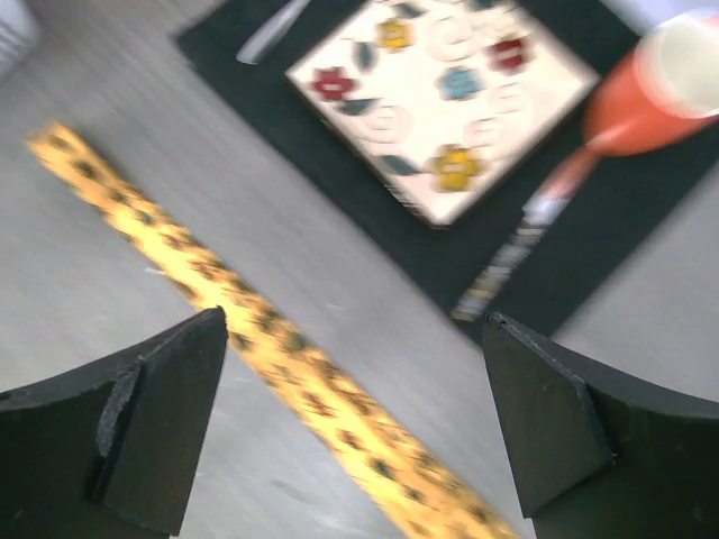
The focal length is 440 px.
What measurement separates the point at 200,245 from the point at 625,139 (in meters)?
0.40

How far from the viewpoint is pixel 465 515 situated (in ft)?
1.21

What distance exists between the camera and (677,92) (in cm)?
32.7

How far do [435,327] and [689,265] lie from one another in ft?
0.80

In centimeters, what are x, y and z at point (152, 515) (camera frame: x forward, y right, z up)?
(9.8, -4.7, -5.5)

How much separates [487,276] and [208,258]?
25.5 cm

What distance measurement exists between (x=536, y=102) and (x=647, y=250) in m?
0.17

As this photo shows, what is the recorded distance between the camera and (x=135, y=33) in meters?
0.44

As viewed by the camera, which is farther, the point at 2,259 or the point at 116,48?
the point at 116,48

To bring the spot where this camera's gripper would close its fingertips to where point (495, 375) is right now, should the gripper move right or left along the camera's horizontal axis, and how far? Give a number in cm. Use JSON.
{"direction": "right", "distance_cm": 4.5}

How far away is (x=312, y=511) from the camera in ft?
1.25

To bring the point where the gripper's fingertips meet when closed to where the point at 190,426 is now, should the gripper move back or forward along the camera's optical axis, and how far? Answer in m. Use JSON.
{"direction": "back", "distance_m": 0.031}

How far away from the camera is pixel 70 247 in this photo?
1.357 feet

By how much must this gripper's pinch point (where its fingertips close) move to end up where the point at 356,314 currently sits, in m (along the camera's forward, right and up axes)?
(0.254, -0.001, -0.024)

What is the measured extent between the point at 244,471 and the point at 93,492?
344mm

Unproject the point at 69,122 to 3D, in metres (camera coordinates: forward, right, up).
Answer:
(0.430, -0.289, 0.144)

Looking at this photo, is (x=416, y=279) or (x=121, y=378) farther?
(x=416, y=279)

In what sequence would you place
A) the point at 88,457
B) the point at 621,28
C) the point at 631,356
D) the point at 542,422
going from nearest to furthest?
the point at 88,457 → the point at 542,422 → the point at 631,356 → the point at 621,28

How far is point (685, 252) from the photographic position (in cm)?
40.6

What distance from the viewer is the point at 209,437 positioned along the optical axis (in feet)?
1.28

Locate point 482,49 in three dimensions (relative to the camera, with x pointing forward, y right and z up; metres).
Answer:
(0.417, 0.116, 0.209)

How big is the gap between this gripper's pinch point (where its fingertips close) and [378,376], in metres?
0.26

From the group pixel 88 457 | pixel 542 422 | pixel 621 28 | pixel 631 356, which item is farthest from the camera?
pixel 621 28

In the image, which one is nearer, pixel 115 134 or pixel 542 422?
pixel 542 422

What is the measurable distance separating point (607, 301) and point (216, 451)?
378 mm

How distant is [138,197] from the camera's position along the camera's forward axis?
0.42 m

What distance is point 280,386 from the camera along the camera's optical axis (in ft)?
1.28
